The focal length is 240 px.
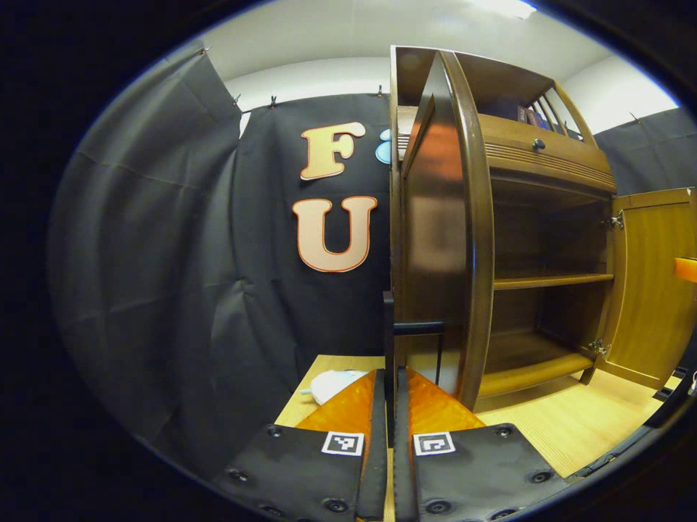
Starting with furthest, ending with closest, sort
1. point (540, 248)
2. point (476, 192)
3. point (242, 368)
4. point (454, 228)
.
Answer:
1. point (242, 368)
2. point (540, 248)
3. point (454, 228)
4. point (476, 192)

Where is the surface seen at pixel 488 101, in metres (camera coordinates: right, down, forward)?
(0.512, -0.736, 0.577)

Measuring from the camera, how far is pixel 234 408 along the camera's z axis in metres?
0.611

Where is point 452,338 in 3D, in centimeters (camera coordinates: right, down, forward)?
(6.5, 5.7, 13.1)

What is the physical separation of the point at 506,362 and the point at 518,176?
517mm

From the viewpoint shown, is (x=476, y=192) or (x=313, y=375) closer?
(x=476, y=192)

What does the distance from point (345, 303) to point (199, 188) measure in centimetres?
72.7

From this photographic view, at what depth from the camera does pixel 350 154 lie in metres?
0.799

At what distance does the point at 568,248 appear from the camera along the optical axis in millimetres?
447

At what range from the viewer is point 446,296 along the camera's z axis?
0.153 m

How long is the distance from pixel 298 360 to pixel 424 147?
100.6cm

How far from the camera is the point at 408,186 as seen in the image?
1.046 feet

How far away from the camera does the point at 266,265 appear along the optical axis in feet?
2.886

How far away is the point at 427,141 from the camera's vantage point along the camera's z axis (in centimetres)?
19.3

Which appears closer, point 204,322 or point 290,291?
point 204,322

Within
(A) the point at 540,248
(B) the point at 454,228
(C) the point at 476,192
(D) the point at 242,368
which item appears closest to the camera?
(C) the point at 476,192

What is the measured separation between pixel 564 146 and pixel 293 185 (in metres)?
0.877

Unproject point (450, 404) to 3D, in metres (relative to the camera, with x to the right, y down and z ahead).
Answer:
(0.046, 0.079, 0.084)

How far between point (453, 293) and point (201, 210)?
0.828 metres

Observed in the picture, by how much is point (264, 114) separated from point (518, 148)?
45.04 inches

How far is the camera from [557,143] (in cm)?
26.3

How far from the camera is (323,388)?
0.463m

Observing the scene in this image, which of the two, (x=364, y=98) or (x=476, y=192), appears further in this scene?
(x=364, y=98)
